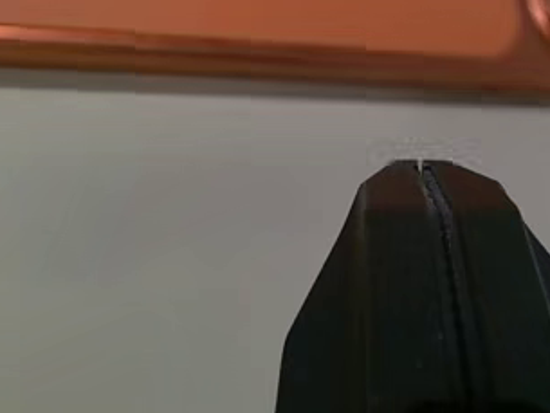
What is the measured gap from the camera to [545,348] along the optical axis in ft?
0.200

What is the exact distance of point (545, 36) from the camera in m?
0.138

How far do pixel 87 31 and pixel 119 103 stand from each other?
0.013 meters

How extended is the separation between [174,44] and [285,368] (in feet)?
0.223

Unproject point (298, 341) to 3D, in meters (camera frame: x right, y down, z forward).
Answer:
(0.002, 0.012, 0.068)

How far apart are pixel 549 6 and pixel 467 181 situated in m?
0.075

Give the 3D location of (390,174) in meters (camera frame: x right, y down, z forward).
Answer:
(0.014, -0.004, 0.088)

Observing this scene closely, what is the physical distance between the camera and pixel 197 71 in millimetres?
123

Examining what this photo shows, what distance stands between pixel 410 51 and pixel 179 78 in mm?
42

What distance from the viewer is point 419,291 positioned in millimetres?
66

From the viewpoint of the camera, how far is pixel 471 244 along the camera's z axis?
0.231ft

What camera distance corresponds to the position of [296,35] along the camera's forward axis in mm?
123

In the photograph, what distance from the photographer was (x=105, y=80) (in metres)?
0.121

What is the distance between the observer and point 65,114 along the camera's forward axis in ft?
0.390

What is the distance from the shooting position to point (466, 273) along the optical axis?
0.067 meters

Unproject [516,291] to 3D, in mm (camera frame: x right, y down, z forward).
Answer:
(23, 8, 65)

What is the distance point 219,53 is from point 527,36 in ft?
0.209
